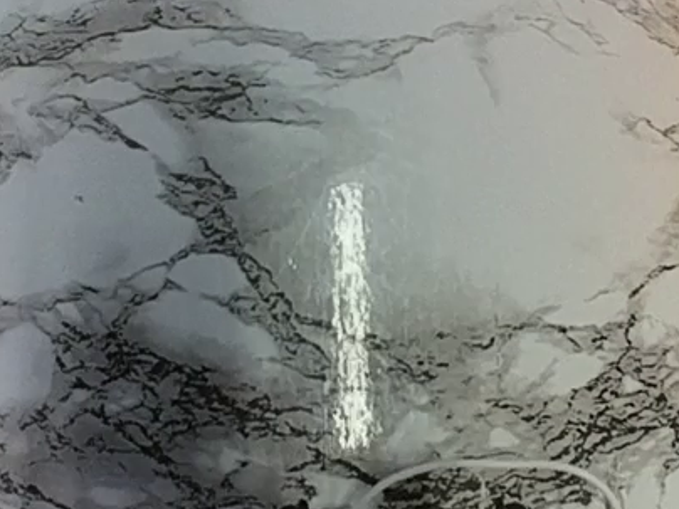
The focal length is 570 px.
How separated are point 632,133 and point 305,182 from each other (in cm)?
10.0

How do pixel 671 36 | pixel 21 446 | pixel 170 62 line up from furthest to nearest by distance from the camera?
1. pixel 671 36
2. pixel 170 62
3. pixel 21 446

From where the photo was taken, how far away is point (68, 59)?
13.4cm

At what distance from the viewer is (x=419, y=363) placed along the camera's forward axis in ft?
0.437

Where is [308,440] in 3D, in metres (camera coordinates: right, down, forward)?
(-0.008, 0.043, 0.127)

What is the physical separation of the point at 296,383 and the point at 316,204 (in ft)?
0.140

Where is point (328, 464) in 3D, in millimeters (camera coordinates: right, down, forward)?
(-3, 49, 126)

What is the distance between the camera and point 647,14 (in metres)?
0.163

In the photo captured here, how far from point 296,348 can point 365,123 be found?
58 millimetres

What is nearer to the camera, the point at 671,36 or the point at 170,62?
the point at 170,62

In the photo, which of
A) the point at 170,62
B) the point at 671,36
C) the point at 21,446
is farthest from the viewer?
the point at 671,36

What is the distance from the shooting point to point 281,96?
0.458 ft

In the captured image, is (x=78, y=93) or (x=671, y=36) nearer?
(x=78, y=93)

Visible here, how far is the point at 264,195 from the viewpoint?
135 millimetres

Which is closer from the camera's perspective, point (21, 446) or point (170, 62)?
point (21, 446)

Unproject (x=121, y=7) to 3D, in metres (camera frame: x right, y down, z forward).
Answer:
(-0.061, -0.066, 0.138)

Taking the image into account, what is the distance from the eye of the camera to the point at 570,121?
15.0cm

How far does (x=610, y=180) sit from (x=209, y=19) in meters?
0.121

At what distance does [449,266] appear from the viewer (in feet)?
0.453

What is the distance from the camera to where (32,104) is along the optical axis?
0.131 metres

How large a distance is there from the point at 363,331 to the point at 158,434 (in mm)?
54

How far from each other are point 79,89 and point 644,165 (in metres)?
0.161

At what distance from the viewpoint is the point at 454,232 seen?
0.140 m
